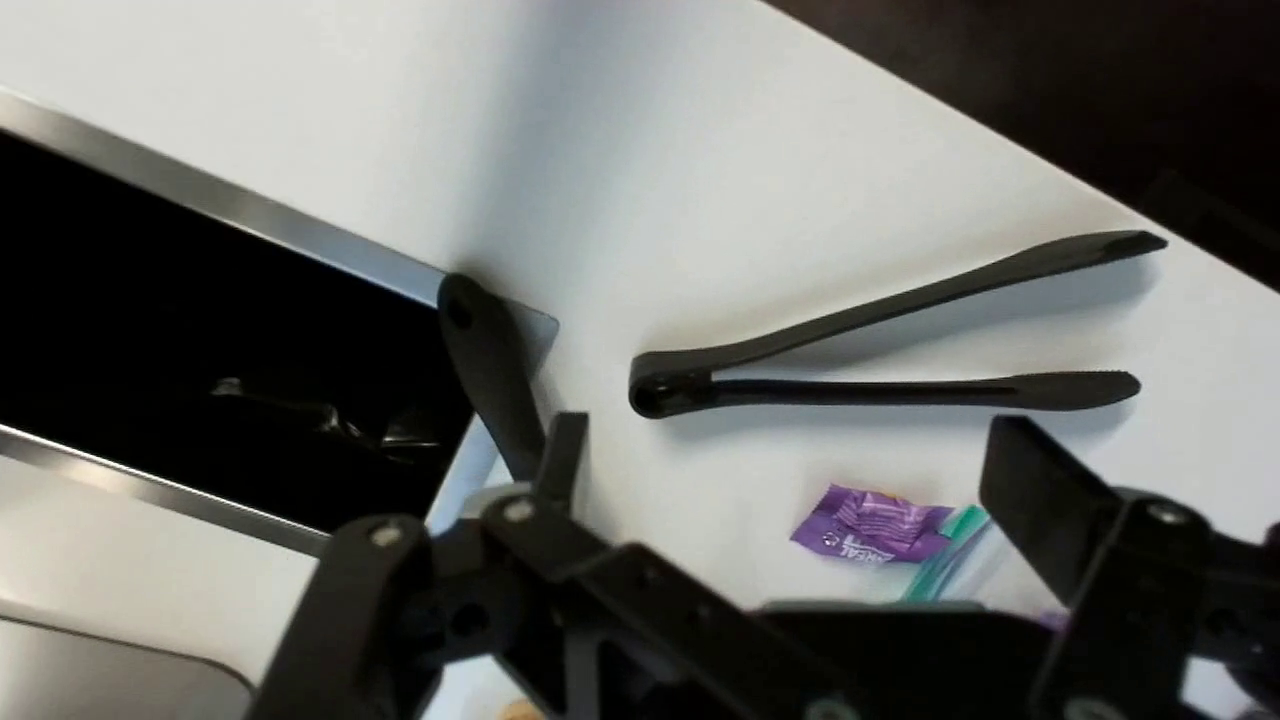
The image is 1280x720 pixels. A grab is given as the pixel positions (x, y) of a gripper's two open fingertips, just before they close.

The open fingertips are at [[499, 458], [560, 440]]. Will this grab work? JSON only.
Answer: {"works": true}

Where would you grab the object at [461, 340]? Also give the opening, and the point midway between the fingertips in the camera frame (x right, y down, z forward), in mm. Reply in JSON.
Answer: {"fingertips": [[449, 383], [549, 353]], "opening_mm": 49, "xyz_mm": [-66, 3, 335]}

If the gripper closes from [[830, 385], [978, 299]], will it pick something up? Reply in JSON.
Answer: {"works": false, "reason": "too_narrow"}

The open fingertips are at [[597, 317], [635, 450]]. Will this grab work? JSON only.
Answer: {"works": false, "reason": "slips"}

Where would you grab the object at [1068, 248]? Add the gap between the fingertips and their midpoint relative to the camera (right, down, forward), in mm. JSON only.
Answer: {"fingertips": [[875, 413], [879, 272]], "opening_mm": 73, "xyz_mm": [106, -7, 333]}

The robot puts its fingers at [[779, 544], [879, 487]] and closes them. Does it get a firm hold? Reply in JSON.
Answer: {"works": false, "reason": "slips"}

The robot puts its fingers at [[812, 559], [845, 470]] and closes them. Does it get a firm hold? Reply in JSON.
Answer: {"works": true}

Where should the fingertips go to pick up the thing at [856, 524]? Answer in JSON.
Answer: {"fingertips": [[841, 578], [913, 467]]}

